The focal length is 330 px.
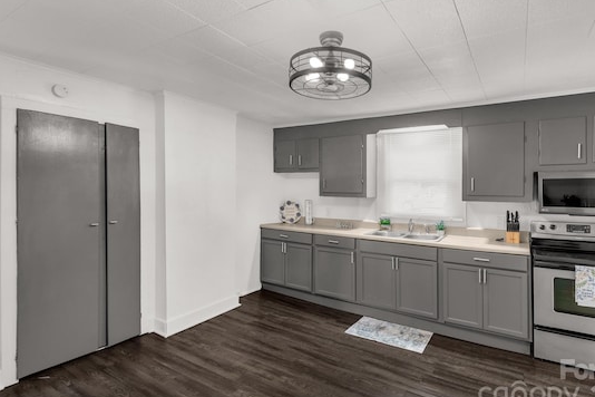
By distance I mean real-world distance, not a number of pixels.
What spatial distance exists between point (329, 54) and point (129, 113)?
2.33 m

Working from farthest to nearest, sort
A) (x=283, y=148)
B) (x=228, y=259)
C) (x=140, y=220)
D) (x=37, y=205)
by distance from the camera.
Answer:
(x=283, y=148) → (x=228, y=259) → (x=140, y=220) → (x=37, y=205)

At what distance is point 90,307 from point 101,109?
175cm

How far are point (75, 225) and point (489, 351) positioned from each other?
3.82 m

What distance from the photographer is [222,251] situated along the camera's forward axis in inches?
158

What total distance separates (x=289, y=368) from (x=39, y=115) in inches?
111

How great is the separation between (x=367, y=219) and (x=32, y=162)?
3.54 m

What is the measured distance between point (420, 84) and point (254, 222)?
2890 mm

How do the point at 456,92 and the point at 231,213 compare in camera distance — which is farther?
the point at 231,213

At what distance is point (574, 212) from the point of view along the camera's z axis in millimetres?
2846

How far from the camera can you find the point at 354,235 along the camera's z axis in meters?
3.87

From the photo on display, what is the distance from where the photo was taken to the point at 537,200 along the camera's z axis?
311cm

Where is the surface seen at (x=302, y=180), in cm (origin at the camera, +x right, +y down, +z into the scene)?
(9, -29, 501)

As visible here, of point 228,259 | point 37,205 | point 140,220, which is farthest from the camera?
point 228,259

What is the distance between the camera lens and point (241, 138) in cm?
449

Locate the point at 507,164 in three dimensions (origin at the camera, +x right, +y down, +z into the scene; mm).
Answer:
(2133, -345, 3190)

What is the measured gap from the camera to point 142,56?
7.88 ft

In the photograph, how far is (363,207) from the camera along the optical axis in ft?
14.7

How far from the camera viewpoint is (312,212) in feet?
16.1

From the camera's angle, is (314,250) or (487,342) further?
(314,250)

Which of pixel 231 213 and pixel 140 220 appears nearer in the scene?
pixel 140 220

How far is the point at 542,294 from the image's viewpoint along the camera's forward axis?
2.75m

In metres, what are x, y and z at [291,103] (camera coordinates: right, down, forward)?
(-0.06, -1.05, 3.59)
